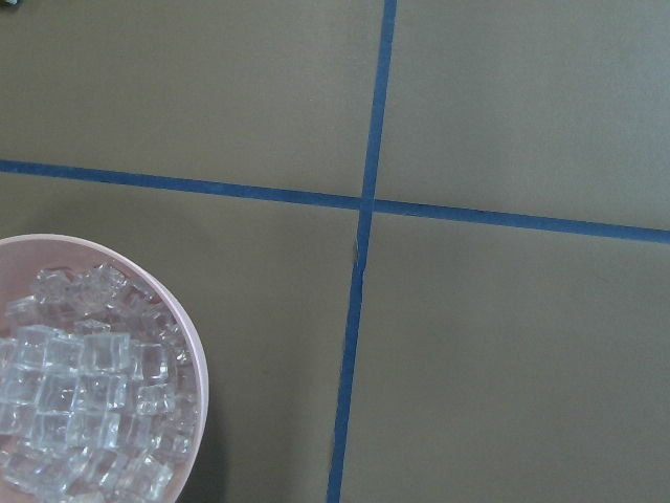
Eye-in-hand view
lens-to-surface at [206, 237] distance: 38.8 cm.
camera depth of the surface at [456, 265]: 37.9 cm.
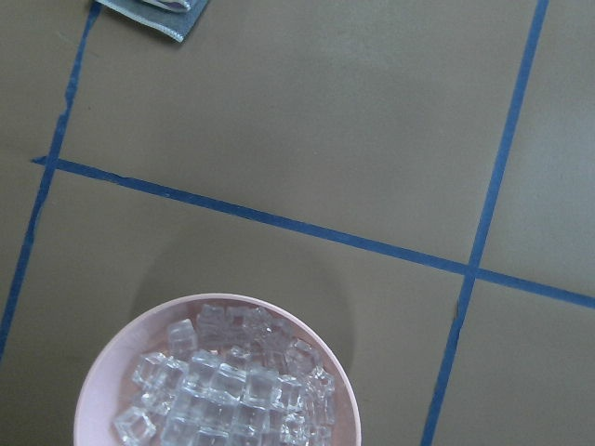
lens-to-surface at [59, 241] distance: 40.2 cm.
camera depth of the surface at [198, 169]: 40.2 cm.
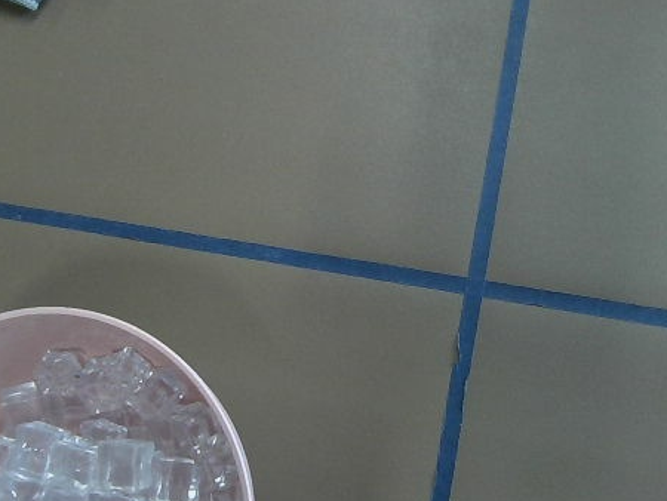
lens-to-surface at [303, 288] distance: 41.0 cm.
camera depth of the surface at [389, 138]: 42.4 cm.
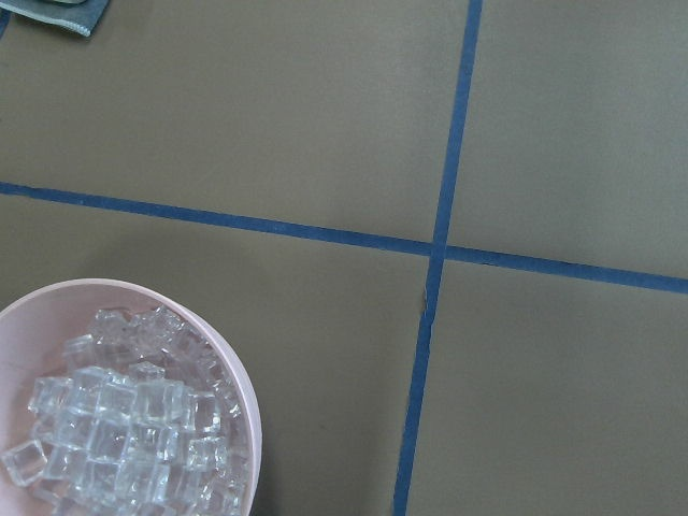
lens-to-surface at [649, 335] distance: 33.9 cm.
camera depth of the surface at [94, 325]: 34.4 cm.
